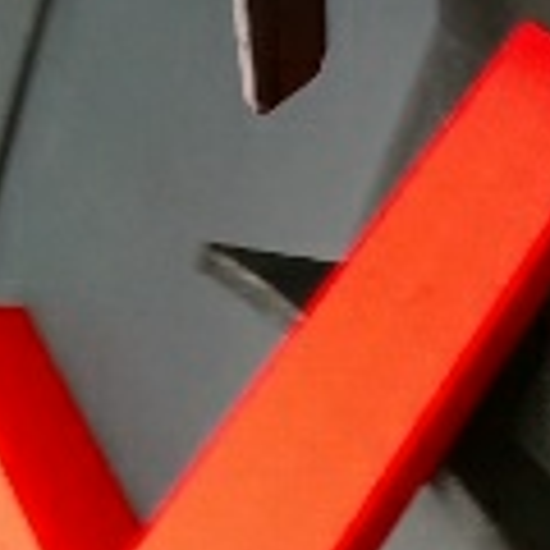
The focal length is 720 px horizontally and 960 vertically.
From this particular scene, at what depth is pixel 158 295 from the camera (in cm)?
33.1

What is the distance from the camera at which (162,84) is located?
13.13 inches

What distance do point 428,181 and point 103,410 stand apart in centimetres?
21.6

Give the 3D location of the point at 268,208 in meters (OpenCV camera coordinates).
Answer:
(-0.002, -0.019, 0.292)

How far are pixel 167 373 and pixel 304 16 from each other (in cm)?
19.3

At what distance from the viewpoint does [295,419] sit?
0.167 metres

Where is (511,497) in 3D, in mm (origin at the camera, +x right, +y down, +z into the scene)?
(62, 44, 181)

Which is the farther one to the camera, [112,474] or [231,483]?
[112,474]

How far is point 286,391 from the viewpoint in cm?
17.1

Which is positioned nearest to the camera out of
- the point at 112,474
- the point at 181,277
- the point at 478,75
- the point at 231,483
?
the point at 231,483

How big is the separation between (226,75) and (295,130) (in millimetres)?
42

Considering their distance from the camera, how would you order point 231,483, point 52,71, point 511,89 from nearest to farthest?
point 231,483 → point 511,89 → point 52,71

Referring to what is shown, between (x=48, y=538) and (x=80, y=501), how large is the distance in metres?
0.024

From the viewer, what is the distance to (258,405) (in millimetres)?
172

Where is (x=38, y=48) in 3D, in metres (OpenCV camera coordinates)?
(-0.118, -0.085, 0.392)

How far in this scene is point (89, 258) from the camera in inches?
14.25

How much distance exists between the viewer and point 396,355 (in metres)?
0.167

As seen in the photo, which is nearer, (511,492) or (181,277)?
(511,492)

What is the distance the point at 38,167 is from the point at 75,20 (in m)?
0.059

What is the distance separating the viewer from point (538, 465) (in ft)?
0.681

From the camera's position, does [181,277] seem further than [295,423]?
Yes

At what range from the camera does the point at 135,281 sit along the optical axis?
1.117 feet

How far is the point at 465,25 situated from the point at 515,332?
88mm
